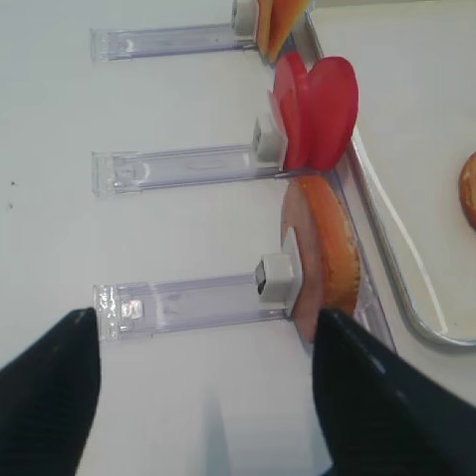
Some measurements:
The arm brings its fingertips to the tray at (x=437, y=63) by translating the gripper 21.6 cm right, 3.5 cm up and 36.3 cm forward.
